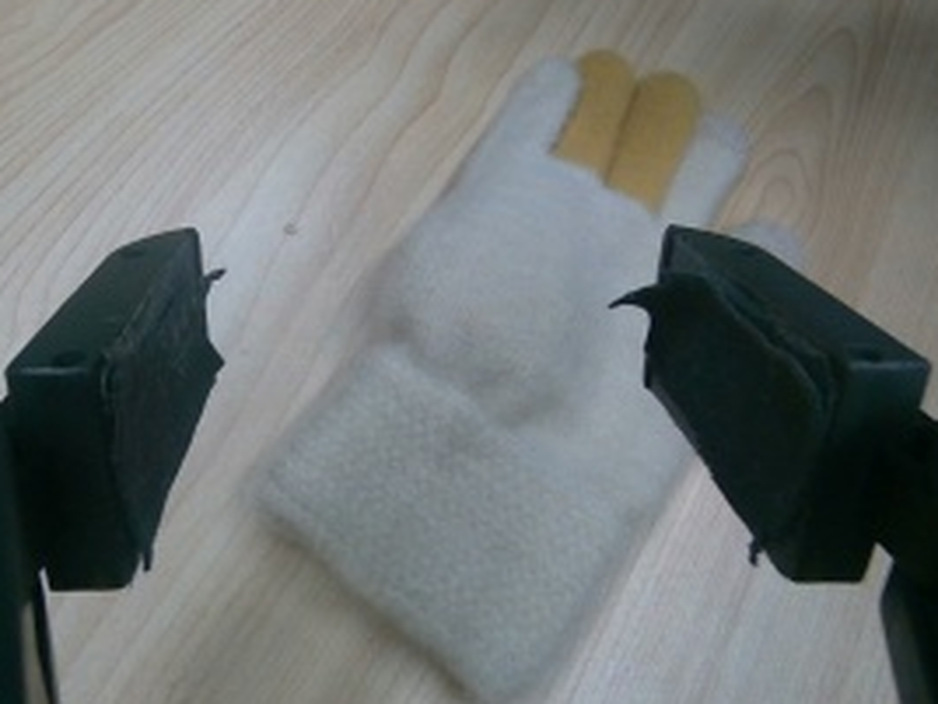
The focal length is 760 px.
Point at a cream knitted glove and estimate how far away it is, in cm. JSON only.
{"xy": [481, 460], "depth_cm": 18.0}
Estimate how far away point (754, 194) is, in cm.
24.8
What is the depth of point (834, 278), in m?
0.23
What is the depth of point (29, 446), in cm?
7.5
